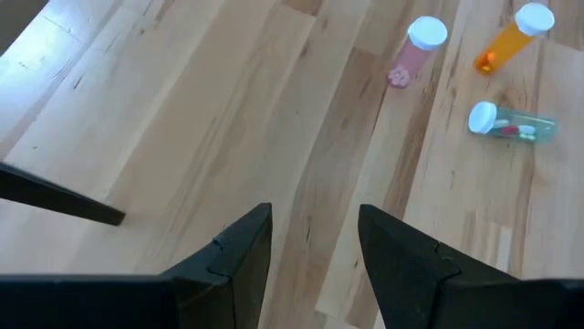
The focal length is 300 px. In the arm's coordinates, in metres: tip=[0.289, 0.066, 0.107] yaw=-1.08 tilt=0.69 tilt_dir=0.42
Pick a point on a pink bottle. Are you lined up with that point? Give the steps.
Pink bottle: pixel (415, 49)
Spot straight below the gripper: (299, 246)
Offset right in the picture: about 0.087 m
Offset up in the picture: about 0.141 m
Picture right, in the arm's axes = (cos(yaw), sin(yaw)) = (cos(-1.08), sin(-1.08)) = (0.471, -0.882)
Picture up, in the arm's axes = (-sin(yaw), cos(yaw)) = (0.882, 0.471)
Move = offset right * picture right + offset up * picture up = 0.087 * (0.471, -0.882) + 0.141 * (0.882, 0.471) = (0.165, -0.010) m
Goal = tip + move = (0.289, 0.066) + (0.165, -0.010) = (0.454, 0.056) m
Distance to move = sqrt(0.165^2 + (-0.010)^2) = 0.165 m
Lined up (within 0.02 m)? 0.165 >= 0.02, so no
